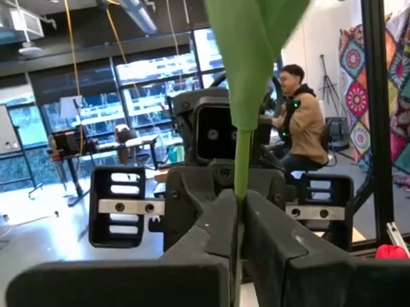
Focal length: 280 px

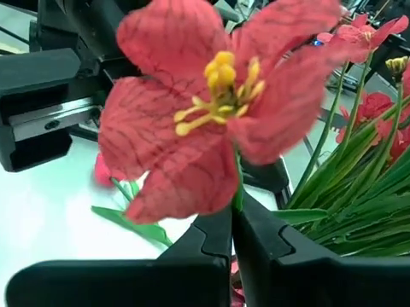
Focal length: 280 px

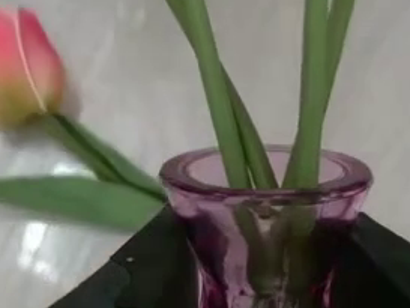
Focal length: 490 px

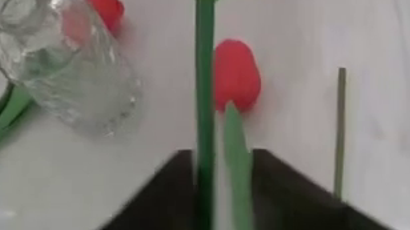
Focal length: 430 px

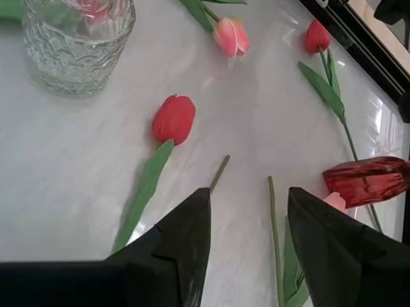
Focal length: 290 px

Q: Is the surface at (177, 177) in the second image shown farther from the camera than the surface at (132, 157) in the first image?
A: No
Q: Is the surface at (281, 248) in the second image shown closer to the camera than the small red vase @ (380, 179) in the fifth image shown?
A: Yes
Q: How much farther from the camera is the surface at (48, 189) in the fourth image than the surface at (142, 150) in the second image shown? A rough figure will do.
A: 21 cm
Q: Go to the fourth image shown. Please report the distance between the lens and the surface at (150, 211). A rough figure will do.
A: About 7 cm
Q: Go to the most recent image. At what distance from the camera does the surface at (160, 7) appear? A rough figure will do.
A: About 31 cm
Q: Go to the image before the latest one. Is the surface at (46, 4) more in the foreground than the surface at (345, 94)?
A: Yes
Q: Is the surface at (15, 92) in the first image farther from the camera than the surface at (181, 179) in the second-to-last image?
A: Yes
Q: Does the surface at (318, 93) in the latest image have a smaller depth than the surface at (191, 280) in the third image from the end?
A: No
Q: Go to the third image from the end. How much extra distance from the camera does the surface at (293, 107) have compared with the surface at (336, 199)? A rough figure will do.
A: About 15 cm
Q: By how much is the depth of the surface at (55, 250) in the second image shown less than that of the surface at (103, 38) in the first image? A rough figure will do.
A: 410 cm
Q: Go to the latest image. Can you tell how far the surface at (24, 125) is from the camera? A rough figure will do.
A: About 22 cm
